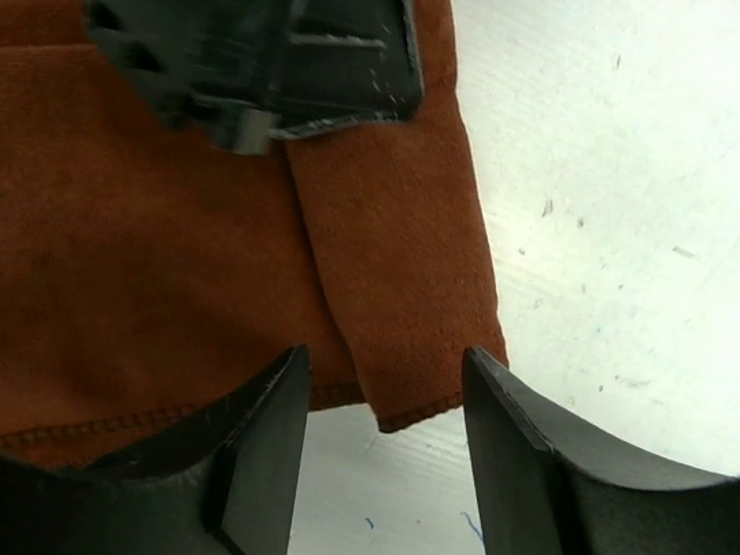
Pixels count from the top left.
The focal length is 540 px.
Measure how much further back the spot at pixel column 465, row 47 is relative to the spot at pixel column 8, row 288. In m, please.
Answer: 0.032 meters.
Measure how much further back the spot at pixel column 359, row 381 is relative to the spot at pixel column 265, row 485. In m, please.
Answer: 0.080 meters.
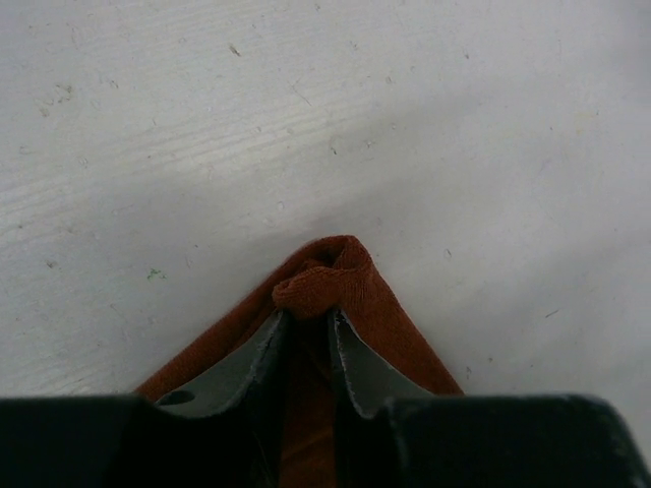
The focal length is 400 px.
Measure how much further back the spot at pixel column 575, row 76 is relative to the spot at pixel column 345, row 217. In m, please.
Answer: 0.039 meters.
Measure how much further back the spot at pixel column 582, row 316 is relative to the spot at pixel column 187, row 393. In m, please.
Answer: 0.160 meters.
